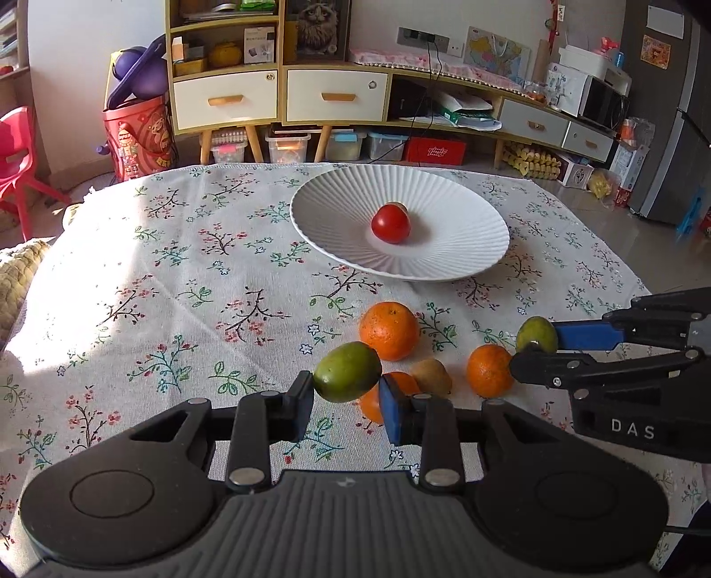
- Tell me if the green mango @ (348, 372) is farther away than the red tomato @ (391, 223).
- No.
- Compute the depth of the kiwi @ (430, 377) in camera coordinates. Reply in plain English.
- The estimated depth of the kiwi @ (430, 377) from the camera is 20.1 centimeters.
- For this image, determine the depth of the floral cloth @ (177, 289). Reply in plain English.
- In this image, the depth of the floral cloth @ (177, 289) is roughly 26.0 centimeters.
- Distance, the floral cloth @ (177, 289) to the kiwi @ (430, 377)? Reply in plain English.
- From the floral cloth @ (177, 289) to the kiwi @ (430, 377) it is 21.6 centimeters.
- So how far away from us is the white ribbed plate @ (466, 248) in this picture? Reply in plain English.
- The depth of the white ribbed plate @ (466, 248) is 29.7 centimeters.
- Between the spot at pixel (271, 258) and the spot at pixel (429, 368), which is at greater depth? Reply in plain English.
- Comparing the spot at pixel (271, 258) with the spot at pixel (429, 368), the object at greater depth is the spot at pixel (271, 258).
